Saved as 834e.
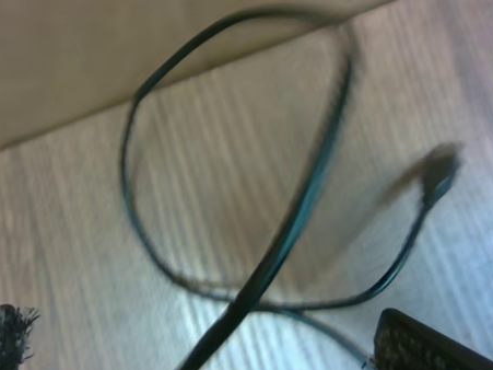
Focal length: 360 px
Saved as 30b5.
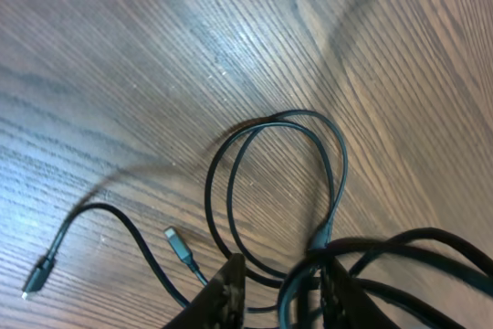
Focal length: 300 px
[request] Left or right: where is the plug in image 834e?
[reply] right
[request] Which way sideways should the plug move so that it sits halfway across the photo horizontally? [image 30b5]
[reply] right
